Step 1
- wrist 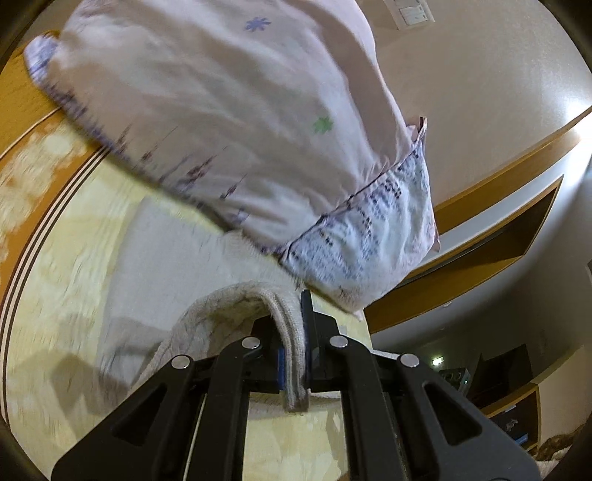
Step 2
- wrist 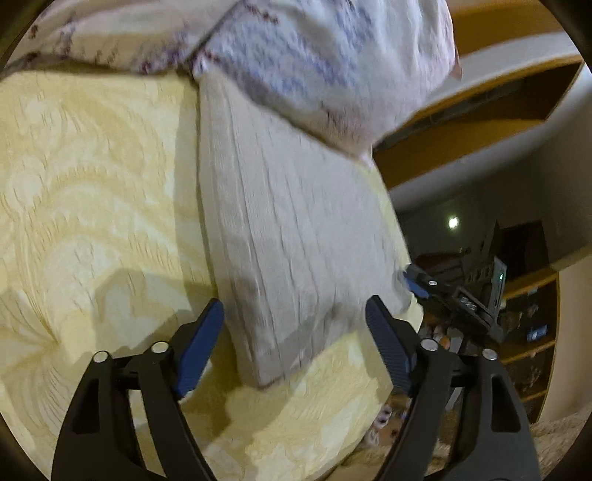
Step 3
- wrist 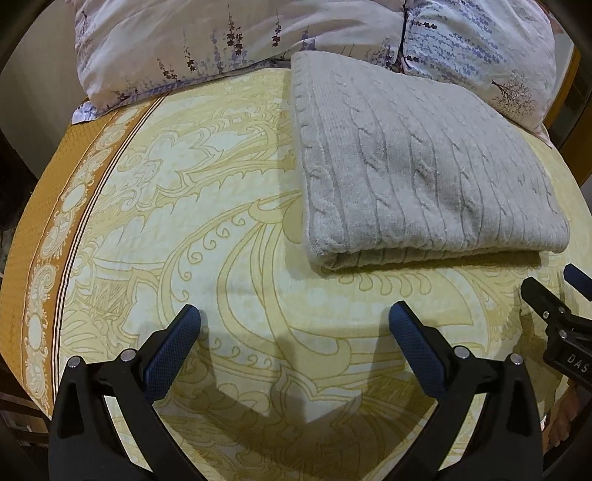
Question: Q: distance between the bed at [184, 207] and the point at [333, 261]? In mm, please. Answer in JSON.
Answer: {"estimate_mm": 104}

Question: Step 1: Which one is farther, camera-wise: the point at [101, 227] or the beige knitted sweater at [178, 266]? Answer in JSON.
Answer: {"estimate": "beige knitted sweater at [178, 266]"}

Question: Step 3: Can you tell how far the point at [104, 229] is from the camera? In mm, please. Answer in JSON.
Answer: {"estimate_mm": 137}

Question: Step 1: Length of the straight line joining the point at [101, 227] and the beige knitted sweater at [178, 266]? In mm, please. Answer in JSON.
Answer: {"estimate_mm": 97}

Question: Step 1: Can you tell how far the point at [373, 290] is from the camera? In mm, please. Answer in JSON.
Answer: {"estimate_mm": 561}

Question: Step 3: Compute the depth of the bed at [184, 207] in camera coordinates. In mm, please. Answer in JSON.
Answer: {"estimate_mm": 142}

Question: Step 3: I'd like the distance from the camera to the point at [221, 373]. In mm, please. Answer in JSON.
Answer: {"estimate_mm": 95}

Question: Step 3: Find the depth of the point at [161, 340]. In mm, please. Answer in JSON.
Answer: {"estimate_mm": 74}

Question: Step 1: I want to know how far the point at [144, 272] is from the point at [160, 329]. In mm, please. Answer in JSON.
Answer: {"estimate_mm": 56}

